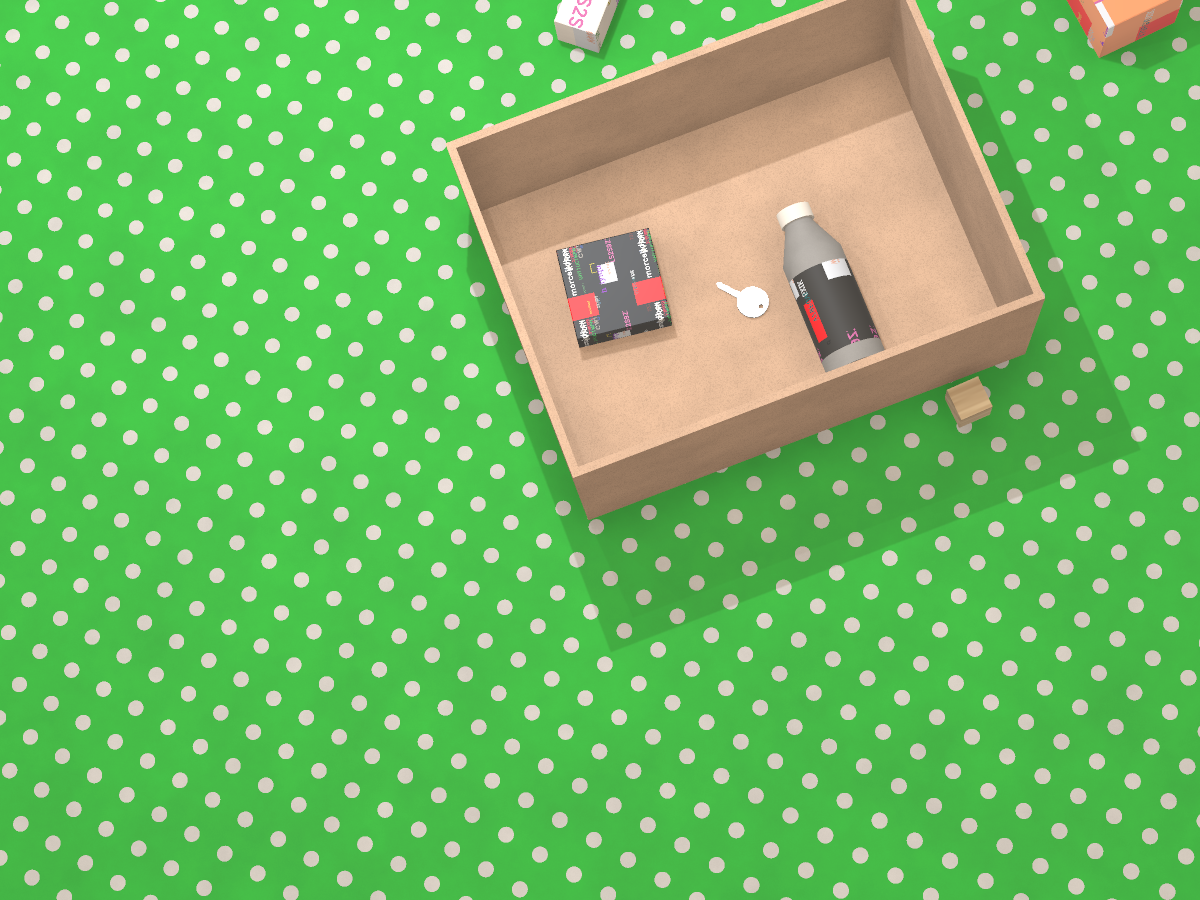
Query: Estimate, in the real 3D scene, the distance from the block located at (968, 402) to the surface at (806, 62). Report lengths in metres.
Result: 0.32 meters.
Query: Give me the depth of the box located at (614, 288). Report lengths in metres.
Result: 2.21 meters.
Query: For this image, determine the depth of the key located at (748, 300). Report lengths in metres.
Result: 2.23 meters.
Query: The block located at (968, 402) — depth, in metres?
Result: 2.17 meters.
Query: does the camera sit more than 1.1 meters from the surface at (1010, 596)
Result: Yes.
